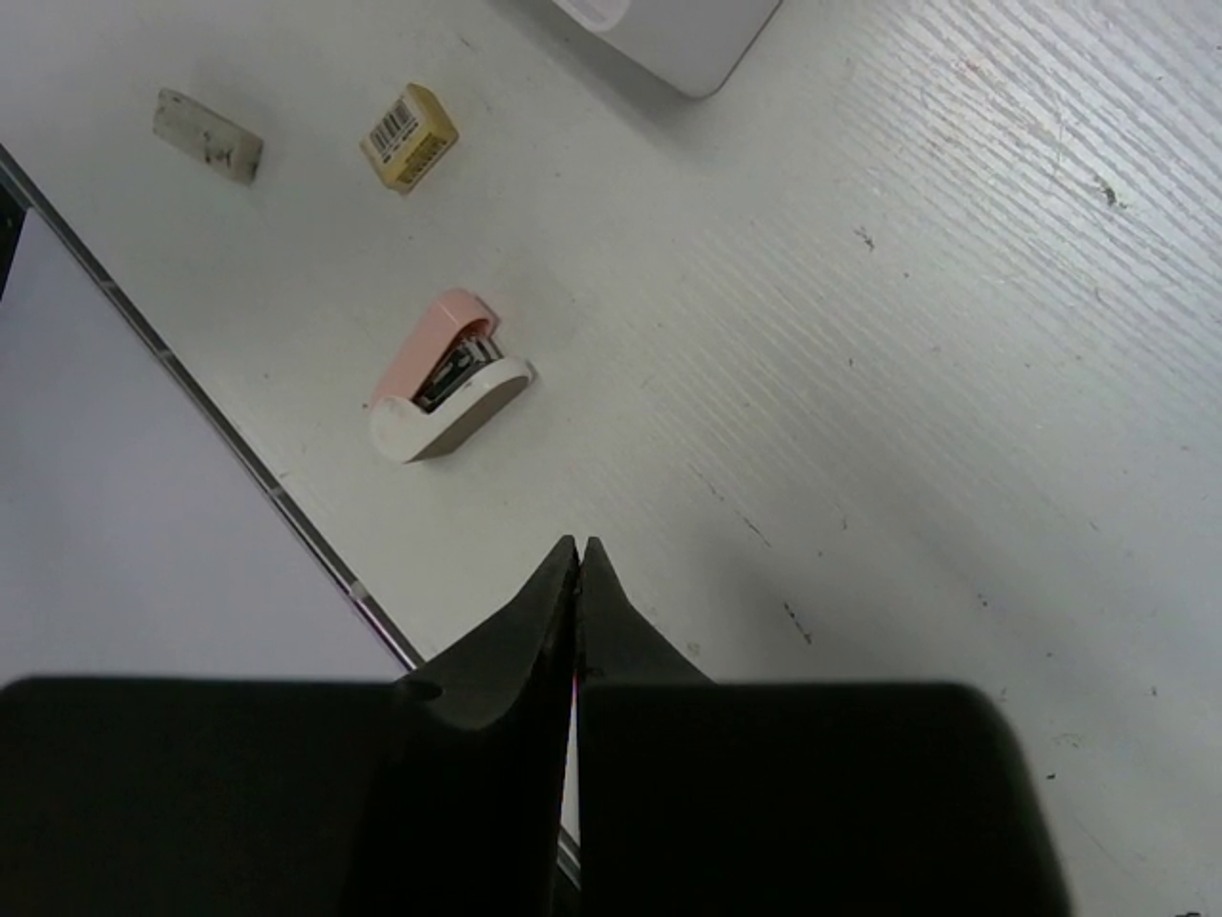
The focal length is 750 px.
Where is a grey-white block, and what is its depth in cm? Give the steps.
Location: (207, 134)
Endpoints: (193, 159), (219, 114)
Apparent size = √((219 − 193)² + (159 − 114)²) = 52 px
True size ≈ 2.3 cm
Distance = focal length × true size ÷ apparent size = 750 × 2.3 ÷ 52 = 33.2 cm
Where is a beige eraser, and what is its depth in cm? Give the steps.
Location: (409, 138)
Endpoints: (376, 173), (440, 104)
Apparent size = √((440 − 376)² + (173 − 104)²) = 94 px
True size ≈ 3.5 cm
Distance = focal length × true size ÷ apparent size = 750 × 3.5 ÷ 94 = 27.9 cm
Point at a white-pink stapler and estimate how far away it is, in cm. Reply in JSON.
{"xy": [449, 379], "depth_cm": 27.5}
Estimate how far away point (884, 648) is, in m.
0.243
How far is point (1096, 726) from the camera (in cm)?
21.9
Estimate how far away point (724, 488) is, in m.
0.257
